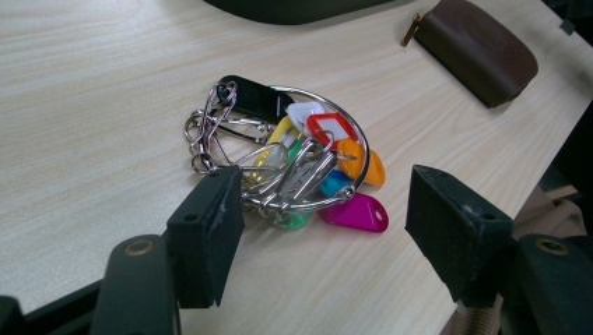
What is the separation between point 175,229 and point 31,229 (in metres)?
0.082

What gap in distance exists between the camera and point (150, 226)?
125 millimetres

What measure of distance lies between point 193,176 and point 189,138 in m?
0.020

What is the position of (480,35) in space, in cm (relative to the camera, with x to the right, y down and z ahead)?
(15.9, -11.5, 26.1)

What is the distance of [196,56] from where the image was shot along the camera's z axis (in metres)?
0.174

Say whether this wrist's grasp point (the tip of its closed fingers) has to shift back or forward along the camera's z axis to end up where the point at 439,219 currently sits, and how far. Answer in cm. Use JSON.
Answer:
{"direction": "back", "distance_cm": 3.1}

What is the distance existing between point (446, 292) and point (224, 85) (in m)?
0.162

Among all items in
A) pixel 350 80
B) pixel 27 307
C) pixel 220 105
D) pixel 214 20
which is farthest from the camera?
pixel 350 80

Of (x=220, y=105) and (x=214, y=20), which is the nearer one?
(x=220, y=105)

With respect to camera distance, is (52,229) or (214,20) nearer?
(52,229)

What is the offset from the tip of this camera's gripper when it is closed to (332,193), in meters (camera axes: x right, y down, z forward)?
(0.007, 0.005, 0.030)

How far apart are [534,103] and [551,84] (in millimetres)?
69

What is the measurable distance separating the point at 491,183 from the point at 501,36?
0.151 m

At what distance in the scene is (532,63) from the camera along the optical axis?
0.898 feet

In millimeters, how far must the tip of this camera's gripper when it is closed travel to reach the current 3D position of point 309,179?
21

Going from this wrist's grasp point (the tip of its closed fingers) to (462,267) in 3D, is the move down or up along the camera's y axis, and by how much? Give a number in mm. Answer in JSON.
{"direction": "down", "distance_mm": 17}

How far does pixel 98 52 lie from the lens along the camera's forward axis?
153mm

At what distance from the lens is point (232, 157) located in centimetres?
15.3

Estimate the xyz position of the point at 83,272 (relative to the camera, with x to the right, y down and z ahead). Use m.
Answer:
(-0.078, 0.038, 0.110)

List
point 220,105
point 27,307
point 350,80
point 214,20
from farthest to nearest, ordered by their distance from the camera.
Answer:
point 350,80 > point 214,20 > point 220,105 > point 27,307

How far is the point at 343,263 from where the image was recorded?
0.488ft

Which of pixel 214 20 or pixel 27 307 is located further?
pixel 214 20

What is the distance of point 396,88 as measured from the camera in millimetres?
228

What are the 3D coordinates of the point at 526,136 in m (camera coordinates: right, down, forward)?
(0.203, -0.028, 0.266)

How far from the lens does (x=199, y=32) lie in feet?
0.600

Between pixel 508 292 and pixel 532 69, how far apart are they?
285 millimetres

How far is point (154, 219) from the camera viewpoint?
12.6 centimetres
